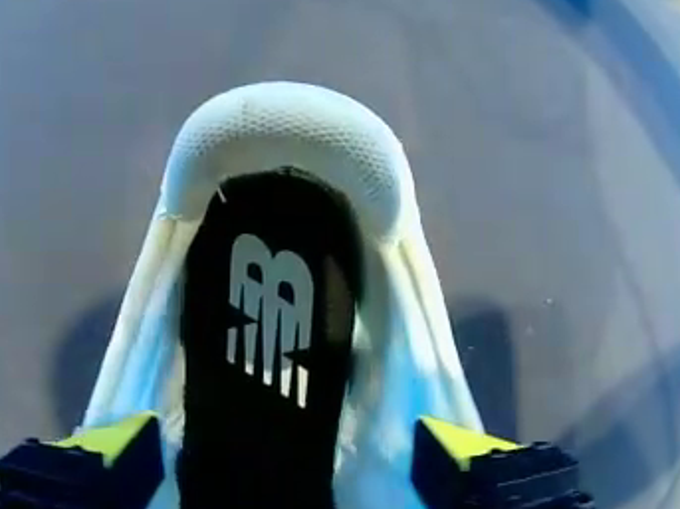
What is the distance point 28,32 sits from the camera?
167 millimetres

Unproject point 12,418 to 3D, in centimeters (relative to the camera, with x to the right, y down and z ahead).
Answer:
(-16.3, 8.4, 15.2)

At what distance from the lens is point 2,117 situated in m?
0.162

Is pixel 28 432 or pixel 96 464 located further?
pixel 28 432

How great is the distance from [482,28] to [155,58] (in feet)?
0.597

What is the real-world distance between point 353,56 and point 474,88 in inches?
2.63

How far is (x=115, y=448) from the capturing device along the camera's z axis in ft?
0.236

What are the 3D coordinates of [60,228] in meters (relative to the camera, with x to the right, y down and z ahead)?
(-0.130, -0.013, 0.165)

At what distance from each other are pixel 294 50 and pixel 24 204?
0.156 metres

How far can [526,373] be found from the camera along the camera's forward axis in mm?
197

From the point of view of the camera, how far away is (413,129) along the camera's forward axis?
19.6 centimetres

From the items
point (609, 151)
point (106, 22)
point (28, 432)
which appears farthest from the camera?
point (609, 151)

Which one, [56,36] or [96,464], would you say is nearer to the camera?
[96,464]

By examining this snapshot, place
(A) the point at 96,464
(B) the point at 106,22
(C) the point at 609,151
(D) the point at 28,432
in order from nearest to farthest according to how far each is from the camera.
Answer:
(A) the point at 96,464 < (D) the point at 28,432 < (B) the point at 106,22 < (C) the point at 609,151

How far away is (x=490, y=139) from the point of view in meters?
0.203

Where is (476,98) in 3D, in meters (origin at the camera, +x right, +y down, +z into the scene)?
(0.074, -0.083, 0.204)

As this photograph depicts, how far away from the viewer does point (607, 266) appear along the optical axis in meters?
0.211

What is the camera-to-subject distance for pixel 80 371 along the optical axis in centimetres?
16.2

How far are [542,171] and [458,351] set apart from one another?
10.7 centimetres

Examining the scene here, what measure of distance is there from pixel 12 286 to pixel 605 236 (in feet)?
1.057

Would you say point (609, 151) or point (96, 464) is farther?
point (609, 151)

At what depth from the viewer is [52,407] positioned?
15.7 centimetres

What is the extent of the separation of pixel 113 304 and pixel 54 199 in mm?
61
